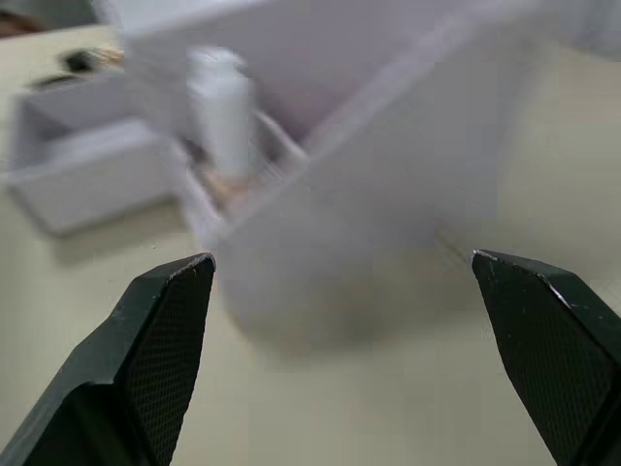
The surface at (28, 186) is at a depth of 0.25 m.
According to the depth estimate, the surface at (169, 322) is 0.07 m from the camera.
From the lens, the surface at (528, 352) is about 0.08 m away.
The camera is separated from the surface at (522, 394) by 0.08 m.
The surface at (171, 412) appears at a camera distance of 0.07 m.
